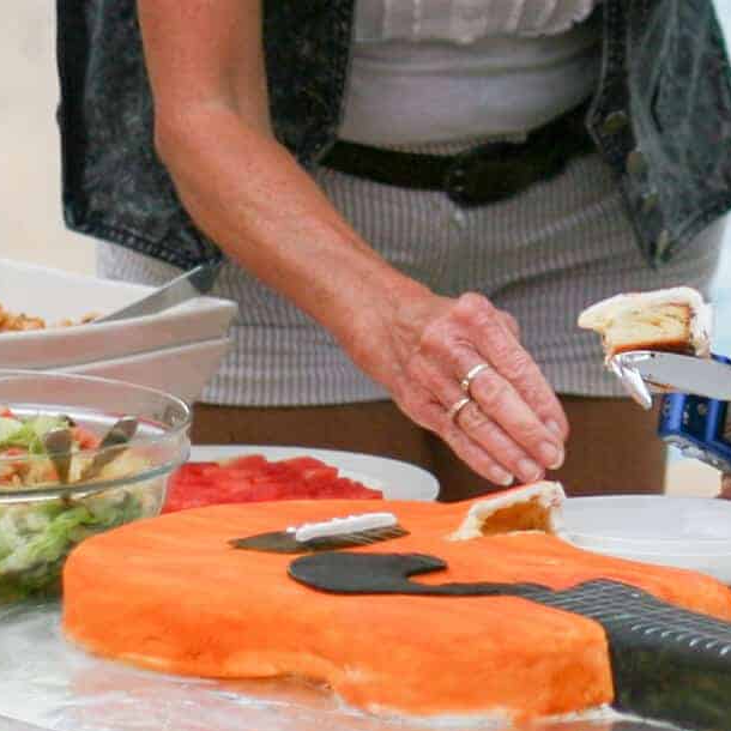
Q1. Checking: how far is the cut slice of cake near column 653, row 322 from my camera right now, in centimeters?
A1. 239.1cm.

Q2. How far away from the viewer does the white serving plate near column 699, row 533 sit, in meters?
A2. The depth is 2.457m.

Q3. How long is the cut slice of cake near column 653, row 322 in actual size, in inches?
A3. I'd put the cut slice of cake near column 653, row 322 at 4.0in.

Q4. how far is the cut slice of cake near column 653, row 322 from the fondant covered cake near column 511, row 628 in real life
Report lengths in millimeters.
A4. About 418mm.

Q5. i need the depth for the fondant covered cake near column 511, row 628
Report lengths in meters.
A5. Looks like 2.046m.

